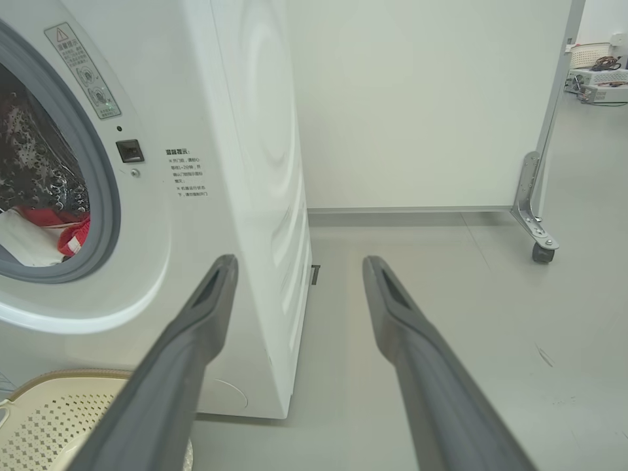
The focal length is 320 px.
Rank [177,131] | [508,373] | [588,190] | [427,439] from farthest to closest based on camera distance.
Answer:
[588,190] → [508,373] → [177,131] → [427,439]

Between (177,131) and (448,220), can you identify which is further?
(448,220)

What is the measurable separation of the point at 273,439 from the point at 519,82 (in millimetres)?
949

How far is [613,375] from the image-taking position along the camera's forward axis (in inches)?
23.08

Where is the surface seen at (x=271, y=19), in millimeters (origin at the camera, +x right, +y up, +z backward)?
(-63, 307, -468)

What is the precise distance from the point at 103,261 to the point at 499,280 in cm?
85.2

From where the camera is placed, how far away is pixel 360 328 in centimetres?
71.6

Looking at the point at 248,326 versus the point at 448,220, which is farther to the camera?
the point at 448,220

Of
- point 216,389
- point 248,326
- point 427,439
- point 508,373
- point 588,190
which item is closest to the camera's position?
point 427,439

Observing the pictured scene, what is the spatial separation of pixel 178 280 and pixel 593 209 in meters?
1.275

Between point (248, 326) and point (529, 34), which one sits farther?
point (529, 34)

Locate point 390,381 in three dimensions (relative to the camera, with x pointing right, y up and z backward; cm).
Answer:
(14.3, -27.5, -60.2)

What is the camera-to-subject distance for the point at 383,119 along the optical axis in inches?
34.50

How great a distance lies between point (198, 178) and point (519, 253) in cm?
91.1

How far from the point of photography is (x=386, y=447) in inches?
19.57

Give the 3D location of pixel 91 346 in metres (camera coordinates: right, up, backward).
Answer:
(-0.333, -0.164, -0.435)

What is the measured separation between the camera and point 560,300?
75.2 centimetres

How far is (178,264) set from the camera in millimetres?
343

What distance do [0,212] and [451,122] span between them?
3.176 ft

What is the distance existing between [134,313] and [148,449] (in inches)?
15.99

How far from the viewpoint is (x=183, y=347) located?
0.071 metres

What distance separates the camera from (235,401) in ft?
1.615

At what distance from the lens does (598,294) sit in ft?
2.500
